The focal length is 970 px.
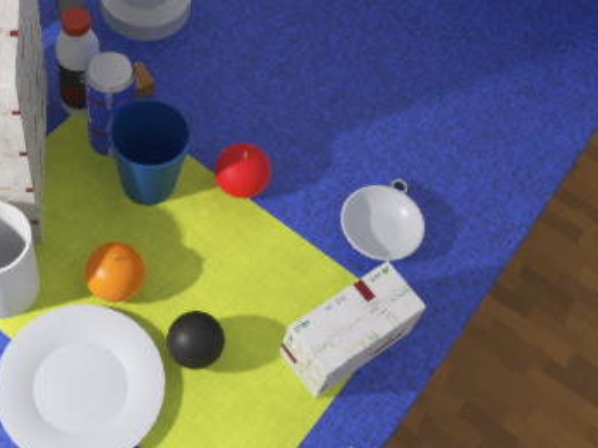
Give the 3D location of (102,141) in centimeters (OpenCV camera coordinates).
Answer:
(-21.7, -9.1, 105.2)

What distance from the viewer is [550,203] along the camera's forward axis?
1.892m

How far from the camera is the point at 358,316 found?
0.960 m

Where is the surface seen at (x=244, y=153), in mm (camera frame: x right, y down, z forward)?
(-59, -76, 1036)

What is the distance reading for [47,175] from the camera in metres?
1.060

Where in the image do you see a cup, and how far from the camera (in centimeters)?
(148,145), 106.4 centimeters

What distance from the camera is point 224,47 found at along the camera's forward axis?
1.181 metres

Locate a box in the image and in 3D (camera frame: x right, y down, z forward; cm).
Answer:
(351, 328), at (5.0, 10.2, 95.3)

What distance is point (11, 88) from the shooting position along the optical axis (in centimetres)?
76.9

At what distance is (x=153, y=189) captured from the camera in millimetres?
1021

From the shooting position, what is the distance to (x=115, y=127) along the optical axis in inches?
39.32

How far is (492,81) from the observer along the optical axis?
3.995 feet
